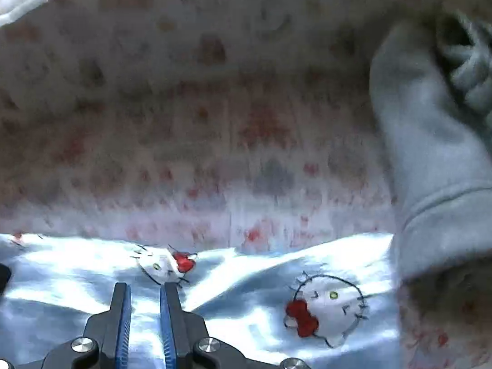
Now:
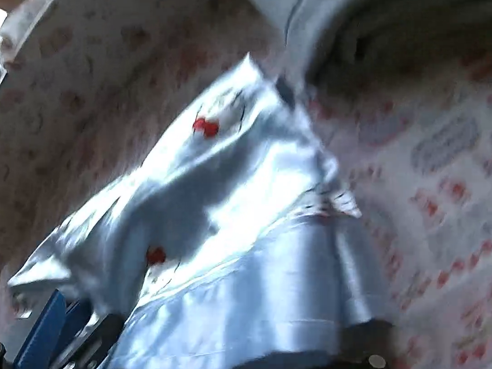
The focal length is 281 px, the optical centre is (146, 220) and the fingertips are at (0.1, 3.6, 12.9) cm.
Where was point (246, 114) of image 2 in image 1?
[360, 329]
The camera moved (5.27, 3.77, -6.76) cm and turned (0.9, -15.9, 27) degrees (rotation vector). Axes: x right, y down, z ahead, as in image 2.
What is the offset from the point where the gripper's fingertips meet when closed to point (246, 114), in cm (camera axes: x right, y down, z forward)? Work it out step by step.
Match in image 1: (360, 329)
Lens distortion: too large to triangulate
Depth ≈ 11.8 cm
Right of the camera ≈ 4.7 cm
Down from the camera ≈ -5.0 cm
Offset = (right, down, depth) - fingertips = (4.7, -5.0, 11.8) - (0.1, 3.6, 12.9) = (4.6, -8.6, -1.1) cm
Between the fingers? no
